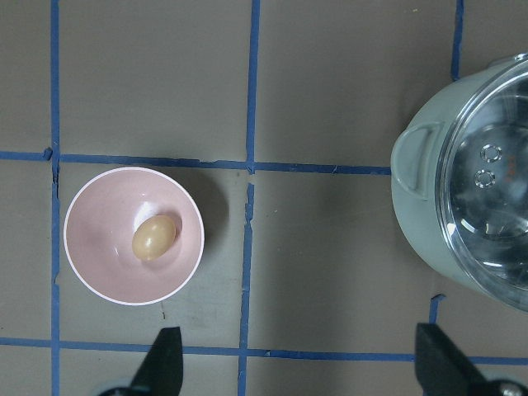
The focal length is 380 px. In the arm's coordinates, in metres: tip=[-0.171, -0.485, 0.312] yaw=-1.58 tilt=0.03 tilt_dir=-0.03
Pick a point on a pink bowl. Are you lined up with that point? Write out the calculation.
Pink bowl: pixel (105, 214)
Where the gripper would land: (276, 226)
Gap right in the image: about -0.203 m
Gap up in the image: about 0.019 m
Image right, in the arm's axes = (cos(yaw), sin(yaw)) = (cos(-1.58), sin(-1.58)) = (-0.009, -1.000)
Image up, in the arm's axes = (-sin(yaw), cos(yaw)) = (1.000, -0.009)
Move = gap right * image right + gap up * image up = -0.203 * (-0.009, -1.000) + 0.019 * (1.000, -0.009) = (0.021, 0.203) m
Goal = tip + move = (-0.171, -0.485) + (0.021, 0.203) = (-0.150, -0.282) m
Distance to move = sqrt(0.021^2 + 0.203^2) = 0.204 m
Lined up (within 0.02 m)? 0.204 >= 0.02, so no
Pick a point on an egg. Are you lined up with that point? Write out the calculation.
Egg: pixel (154, 235)
Where the gripper would land: (276, 226)
Gap right in the image: about -0.140 m
Gap up in the image: about -0.004 m
Image right, in the arm's axes = (cos(yaw), sin(yaw)) = (cos(-1.58), sin(-1.58)) = (-0.009, -1.000)
Image up, in the arm's axes = (-sin(yaw), cos(yaw)) = (1.000, -0.009)
Move = gap right * image right + gap up * image up = -0.140 * (-0.009, -1.000) + (-0.004) * (1.000, -0.009) = (-0.003, 0.140) m
Goal = tip + move = (-0.171, -0.485) + (-0.003, 0.140) = (-0.174, -0.345) m
Distance to move = sqrt((-0.003)^2 + 0.140^2) = 0.140 m
Lined up (within 0.02 m)? 0.140 >= 0.02, so no
